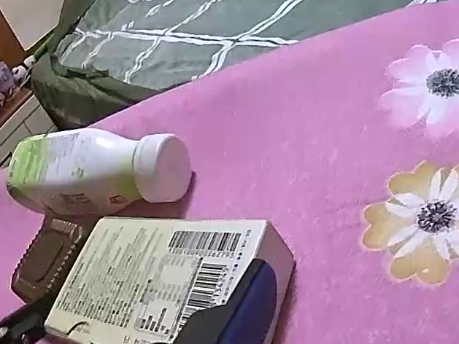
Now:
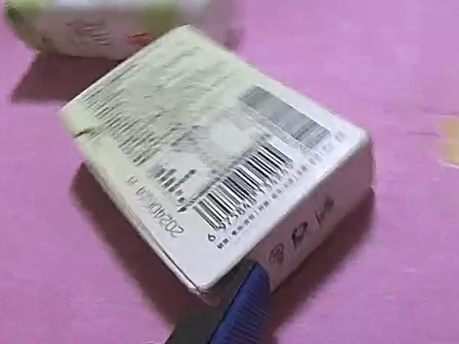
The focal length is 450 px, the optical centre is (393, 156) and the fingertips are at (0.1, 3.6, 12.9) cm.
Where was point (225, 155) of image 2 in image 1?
[180, 287]
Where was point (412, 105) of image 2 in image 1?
[340, 203]
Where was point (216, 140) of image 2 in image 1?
[167, 281]
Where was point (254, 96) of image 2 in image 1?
[180, 238]
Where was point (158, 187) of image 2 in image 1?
[146, 332]
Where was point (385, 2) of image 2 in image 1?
[307, 114]
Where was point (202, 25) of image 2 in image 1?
[157, 180]
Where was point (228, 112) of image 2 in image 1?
[165, 259]
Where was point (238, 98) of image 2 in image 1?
[169, 245]
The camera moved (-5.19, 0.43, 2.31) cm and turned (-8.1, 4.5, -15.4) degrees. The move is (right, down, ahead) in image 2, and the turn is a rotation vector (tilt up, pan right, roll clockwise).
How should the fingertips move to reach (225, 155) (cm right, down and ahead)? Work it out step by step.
In image 1: (180, 287)
Lens distortion: too large to triangulate
Depth by eye ≈ 13.5 cm
Right of the camera ≈ -5.3 cm
Down from the camera ≈ 0.0 cm
From the fingertips = (right, down, depth) − fingertips = (-5.3, 0.0, 13.5) − (0.1, 3.6, 12.9) = (-5.4, -3.6, 0.6) cm
Between the fingers? no
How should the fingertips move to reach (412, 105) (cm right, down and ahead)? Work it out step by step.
In image 1: (340, 203)
Lens distortion: small
With the camera's turn undone = (340, 203) rotated by (8.1, -4.5, 15.4) degrees = (302, 119)
Parallax in x = 302 − 412 = -110 px
Pixels from centre = 302 − 393 = -91 px
Depth = (focal length × move right − pixels from centre × move ahead) ÷ parallax = (450 × (-5.19) − (-91) × 2.31) ÷ (-110) = (-2335.5 − (-210.21)) ÷ (-110) = -2125.29 ÷ (-110) = 19.3 cm
Right of the camera = (x − centre x) × depth ÷ focal length = (412 − 393) × 19.3 ÷ 450 = 0.8 cm
Down from the camera = (y − centre y) × depth ÷ focal length = (105 − 156) × 19.3 ÷ 450 = -2.2 cm
From the fingertips = (right, down, depth) − fingertips = (0.8, -2.2, 19.3) − (0.1, 3.6, 12.9) = (0.7, -5.8, 6.4) cm
Between the fingers? no
